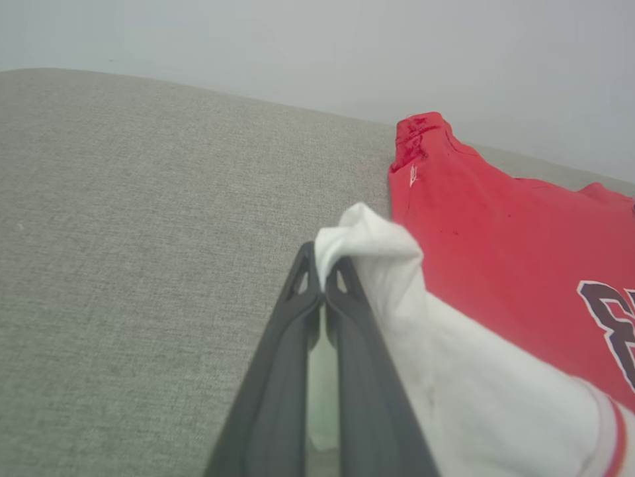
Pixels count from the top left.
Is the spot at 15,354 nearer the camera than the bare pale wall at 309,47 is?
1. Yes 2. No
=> 1
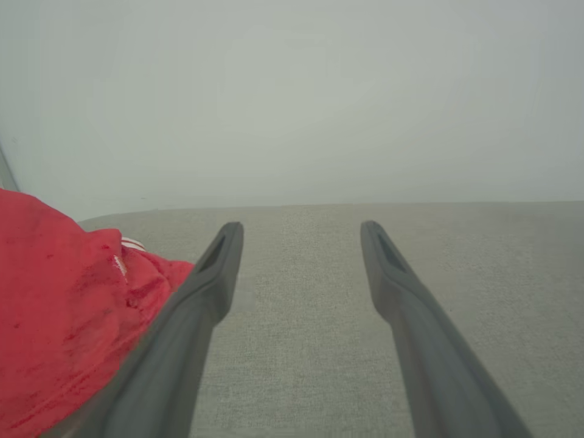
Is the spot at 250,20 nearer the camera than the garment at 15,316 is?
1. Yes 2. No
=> 2
